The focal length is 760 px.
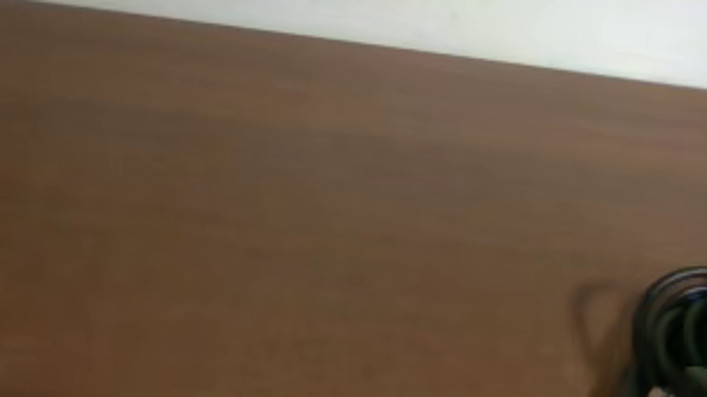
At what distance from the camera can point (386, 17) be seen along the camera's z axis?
618 mm

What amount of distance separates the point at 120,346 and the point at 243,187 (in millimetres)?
134

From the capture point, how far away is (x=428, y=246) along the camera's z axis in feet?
1.362

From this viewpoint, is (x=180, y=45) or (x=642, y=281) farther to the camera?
(x=180, y=45)

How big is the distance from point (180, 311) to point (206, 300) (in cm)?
1.4

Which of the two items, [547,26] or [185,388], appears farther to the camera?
[547,26]

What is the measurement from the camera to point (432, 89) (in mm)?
573

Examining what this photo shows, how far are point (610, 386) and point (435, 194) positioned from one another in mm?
151

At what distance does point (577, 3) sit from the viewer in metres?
0.617

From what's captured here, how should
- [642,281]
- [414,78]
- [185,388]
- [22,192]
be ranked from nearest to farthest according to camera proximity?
[185,388] → [22,192] → [642,281] → [414,78]

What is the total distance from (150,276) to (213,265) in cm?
3.1

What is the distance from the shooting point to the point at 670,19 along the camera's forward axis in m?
0.628

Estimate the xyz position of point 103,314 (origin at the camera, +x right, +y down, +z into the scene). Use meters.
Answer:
(-0.110, 0.050, 0.333)

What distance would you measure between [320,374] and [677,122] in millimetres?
400

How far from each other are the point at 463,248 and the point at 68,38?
0.332 meters

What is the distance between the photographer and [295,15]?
614 mm

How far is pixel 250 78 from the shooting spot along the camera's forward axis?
21.36 inches

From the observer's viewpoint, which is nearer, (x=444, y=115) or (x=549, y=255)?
(x=549, y=255)

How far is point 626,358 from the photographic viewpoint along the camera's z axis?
1.214 feet

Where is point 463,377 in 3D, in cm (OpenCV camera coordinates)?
(4.7, 7.7, 34.1)

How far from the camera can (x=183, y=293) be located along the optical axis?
0.352m

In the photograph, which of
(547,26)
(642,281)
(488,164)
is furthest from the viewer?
(547,26)

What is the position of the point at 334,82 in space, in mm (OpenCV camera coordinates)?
(-15, -86, 557)
